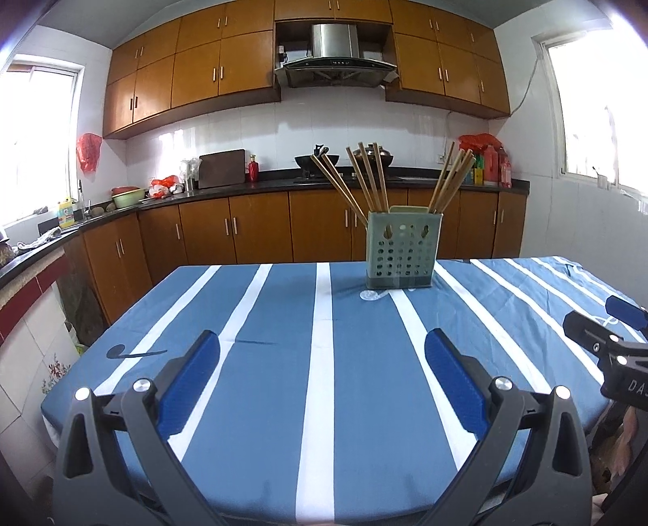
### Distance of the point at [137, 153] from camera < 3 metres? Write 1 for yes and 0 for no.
1

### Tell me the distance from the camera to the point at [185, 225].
Maybe 1.49 metres.

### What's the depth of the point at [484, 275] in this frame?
Roughly 0.48 metres.

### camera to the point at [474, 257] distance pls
It's about 1.68 metres away.

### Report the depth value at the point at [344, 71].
Roughly 1.38 metres.

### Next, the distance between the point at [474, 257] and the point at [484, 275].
The distance is about 1.45 metres.

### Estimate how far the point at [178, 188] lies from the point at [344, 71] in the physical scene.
Roughly 1.65 metres.

